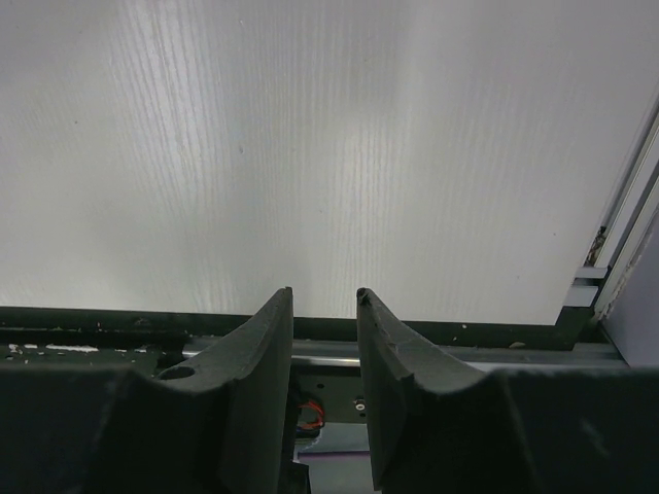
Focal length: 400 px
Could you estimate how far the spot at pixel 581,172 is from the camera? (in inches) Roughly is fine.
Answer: 10 in
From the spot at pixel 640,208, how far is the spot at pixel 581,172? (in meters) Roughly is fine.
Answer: 0.08 m
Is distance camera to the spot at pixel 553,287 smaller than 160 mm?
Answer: No
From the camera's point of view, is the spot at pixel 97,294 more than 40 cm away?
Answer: No
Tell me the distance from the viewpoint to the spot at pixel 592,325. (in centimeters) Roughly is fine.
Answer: 37 cm
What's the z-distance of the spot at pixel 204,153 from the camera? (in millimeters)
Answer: 252 mm
